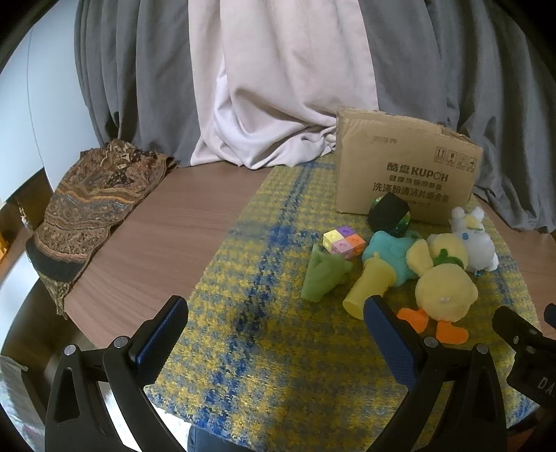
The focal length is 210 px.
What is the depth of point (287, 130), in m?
0.477
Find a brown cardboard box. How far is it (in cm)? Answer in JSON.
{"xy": [419, 160], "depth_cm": 23.5}
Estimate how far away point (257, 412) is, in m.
0.134
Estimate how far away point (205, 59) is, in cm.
40.3
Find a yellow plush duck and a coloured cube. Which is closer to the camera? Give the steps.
Yellow plush duck: pixel (444, 291), depth ≈ 15.2 cm
Coloured cube: pixel (342, 240), depth ≈ 25.9 cm
Comparison: 15.2 < 25.9
Closer to the camera: yellow plush duck
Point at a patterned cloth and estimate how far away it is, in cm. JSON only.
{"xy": [269, 369], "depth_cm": 16.6}
